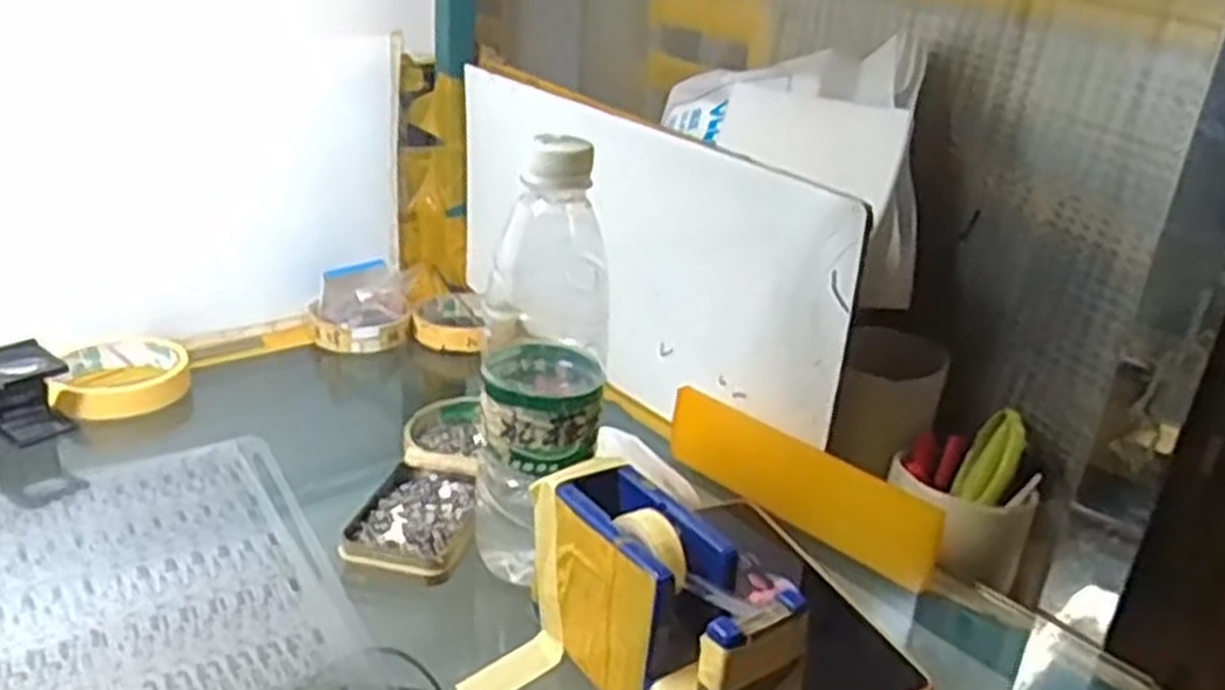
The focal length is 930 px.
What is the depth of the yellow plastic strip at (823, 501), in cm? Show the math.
Edges: (673, 419), (937, 555)
Actual size ≈ 17.8 cm
Size in pixels = √((937 - 673)² + (555 - 419)²) = 297 px
Depth = focal length · actual size / size in pixels = 930 · 17.8 / 297 = 55.7 cm
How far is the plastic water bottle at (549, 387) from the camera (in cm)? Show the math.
Edges: (538, 135), (527, 585)
Actual size ≈ 22.4 cm
Size in pixels = √((538 - 527)² + (585 - 135)²) = 450 px
Depth = focal length · actual size / size in pixels = 930 · 22.4 / 450 = 46.3 cm
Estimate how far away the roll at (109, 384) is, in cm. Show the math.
Edges: (47, 392), (191, 367)
Actual size ≈ 10.1 cm
Size in pixels = √((191 - 47)² + (392 - 367)²) = 146 px
Depth = focal length · actual size / size in pixels = 930 · 10.1 / 146 = 64.3 cm
